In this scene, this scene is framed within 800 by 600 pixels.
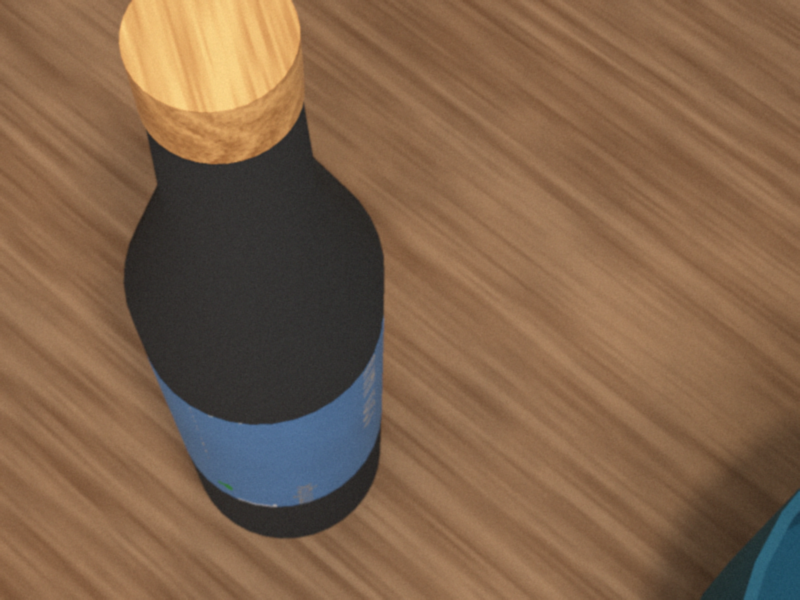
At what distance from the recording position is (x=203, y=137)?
223 millimetres

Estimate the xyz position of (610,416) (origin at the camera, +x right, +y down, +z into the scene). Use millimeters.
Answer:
(70, 38, 440)

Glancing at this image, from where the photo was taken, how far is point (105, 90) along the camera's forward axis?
1.593 feet

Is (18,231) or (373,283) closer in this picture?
(373,283)

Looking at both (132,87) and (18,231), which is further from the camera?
(18,231)

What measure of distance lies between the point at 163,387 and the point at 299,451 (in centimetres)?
3.9

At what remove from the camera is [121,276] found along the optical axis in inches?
17.96

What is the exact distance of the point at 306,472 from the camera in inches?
14.09

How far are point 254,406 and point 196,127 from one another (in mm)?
99

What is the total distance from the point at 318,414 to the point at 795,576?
182mm

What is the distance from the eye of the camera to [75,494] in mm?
425

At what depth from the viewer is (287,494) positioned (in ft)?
1.22

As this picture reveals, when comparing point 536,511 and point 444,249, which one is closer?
point 536,511

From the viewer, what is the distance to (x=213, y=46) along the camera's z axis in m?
0.22

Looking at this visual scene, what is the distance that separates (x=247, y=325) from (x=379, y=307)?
39 millimetres

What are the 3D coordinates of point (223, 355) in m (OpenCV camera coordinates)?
(-0.038, 0.012, 0.286)

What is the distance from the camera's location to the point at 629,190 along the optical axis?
47.4 cm

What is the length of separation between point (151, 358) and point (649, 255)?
214mm

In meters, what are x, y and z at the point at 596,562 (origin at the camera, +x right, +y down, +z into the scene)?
(0.062, 0.083, 0.420)

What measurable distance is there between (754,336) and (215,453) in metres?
0.20

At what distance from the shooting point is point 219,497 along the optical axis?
0.40m

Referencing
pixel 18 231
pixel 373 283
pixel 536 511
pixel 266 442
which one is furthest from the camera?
pixel 18 231

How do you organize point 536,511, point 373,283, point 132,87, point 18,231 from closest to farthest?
point 132,87
point 373,283
point 536,511
point 18,231
